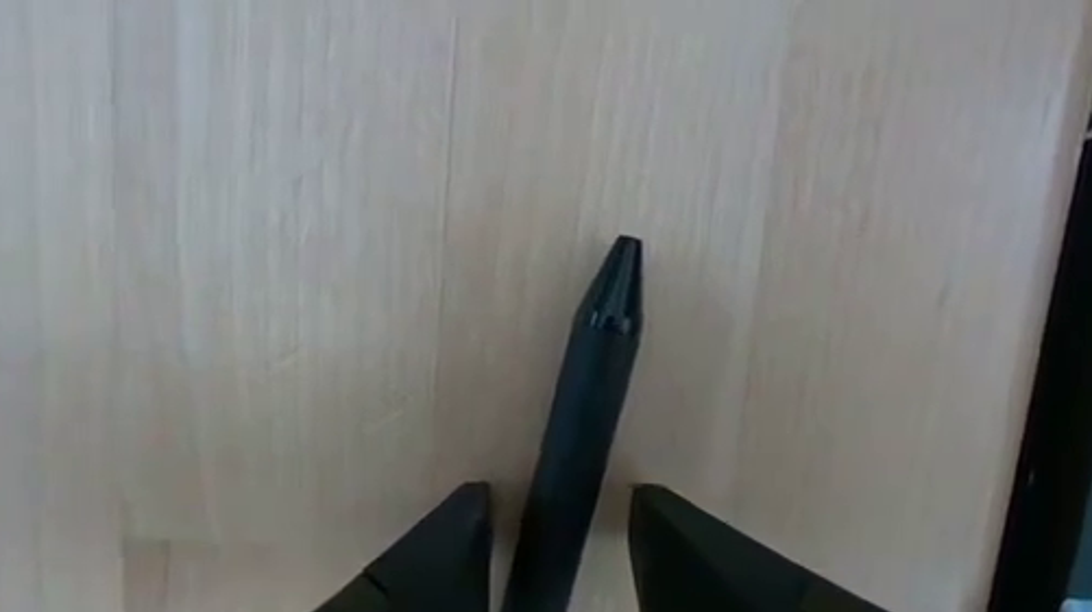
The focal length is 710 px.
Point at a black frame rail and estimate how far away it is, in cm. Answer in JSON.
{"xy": [1073, 327], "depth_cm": 10.5}
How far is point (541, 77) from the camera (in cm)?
9.5
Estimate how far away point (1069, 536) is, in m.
0.110
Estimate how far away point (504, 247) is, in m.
0.099
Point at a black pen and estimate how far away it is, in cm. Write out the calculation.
Location: (574, 436)
Edges: (525, 502), (592, 520)
Size in pixels = √((592 - 525)² + (520 - 502)²) = 69 px
Physical size ≈ 1.0 cm
Distance from the camera = focal length × physical size / size in pixels = 710 × 1.0 / 69 = 10.3 cm
